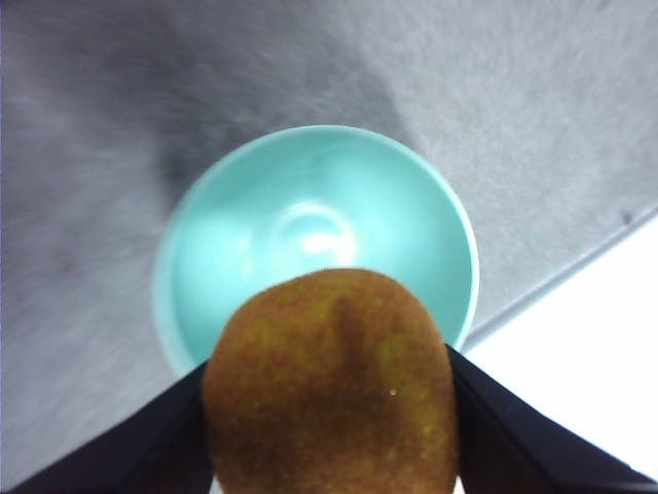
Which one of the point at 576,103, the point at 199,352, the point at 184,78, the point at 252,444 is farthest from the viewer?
the point at 576,103

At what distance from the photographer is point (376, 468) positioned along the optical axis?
0.08 m

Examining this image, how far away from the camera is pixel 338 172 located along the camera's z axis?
19.7cm

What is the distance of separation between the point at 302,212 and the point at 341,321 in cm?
13.1

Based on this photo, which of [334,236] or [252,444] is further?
[334,236]

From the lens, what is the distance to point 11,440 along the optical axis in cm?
22.5

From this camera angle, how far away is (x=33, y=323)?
0.21 meters

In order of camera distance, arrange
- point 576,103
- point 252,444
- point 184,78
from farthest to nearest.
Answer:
point 576,103, point 184,78, point 252,444

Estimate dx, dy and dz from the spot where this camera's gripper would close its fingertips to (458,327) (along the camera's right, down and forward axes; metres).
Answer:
(0.047, 0.002, 0.063)

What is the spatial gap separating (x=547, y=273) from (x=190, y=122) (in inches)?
7.52

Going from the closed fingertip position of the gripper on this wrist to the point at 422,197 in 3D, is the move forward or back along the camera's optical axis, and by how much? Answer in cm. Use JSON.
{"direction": "forward", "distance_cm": 6.3}

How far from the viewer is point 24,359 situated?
0.22m

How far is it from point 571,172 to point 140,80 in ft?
0.68

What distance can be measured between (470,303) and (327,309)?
0.11 meters

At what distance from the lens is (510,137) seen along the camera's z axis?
227mm

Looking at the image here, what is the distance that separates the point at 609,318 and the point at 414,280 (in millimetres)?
124

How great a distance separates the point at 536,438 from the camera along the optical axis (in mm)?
78

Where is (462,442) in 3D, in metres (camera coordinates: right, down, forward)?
(0.027, 0.042, 0.100)

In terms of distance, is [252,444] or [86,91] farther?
[86,91]

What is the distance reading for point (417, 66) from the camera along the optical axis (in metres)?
0.21

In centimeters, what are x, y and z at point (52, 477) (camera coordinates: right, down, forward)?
(-4.3, 3.5, 7.0)

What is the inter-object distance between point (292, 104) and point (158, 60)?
2.33 inches

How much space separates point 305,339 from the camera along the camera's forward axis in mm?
86

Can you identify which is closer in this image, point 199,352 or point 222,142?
point 199,352

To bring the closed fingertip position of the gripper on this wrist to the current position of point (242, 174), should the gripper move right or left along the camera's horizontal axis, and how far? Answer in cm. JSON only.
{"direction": "left", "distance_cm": 3.8}

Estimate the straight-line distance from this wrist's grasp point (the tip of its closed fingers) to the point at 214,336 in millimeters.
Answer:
88

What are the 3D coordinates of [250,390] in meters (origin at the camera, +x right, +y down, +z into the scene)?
(-0.016, 0.026, 0.085)
